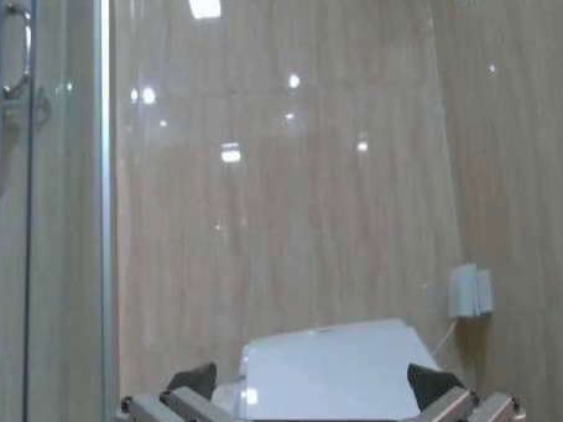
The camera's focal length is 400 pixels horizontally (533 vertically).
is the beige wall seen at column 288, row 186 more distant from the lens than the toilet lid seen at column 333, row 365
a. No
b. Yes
b. Yes
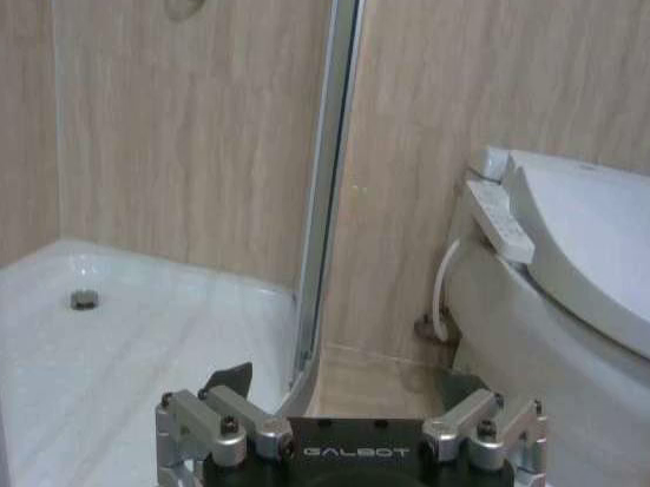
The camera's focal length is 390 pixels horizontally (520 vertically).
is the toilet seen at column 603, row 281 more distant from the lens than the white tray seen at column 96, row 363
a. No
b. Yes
a. No
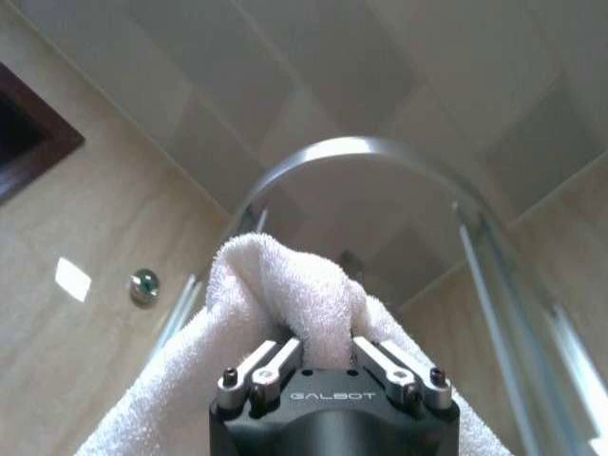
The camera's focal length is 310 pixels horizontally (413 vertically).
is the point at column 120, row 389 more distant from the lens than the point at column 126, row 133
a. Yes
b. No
b. No
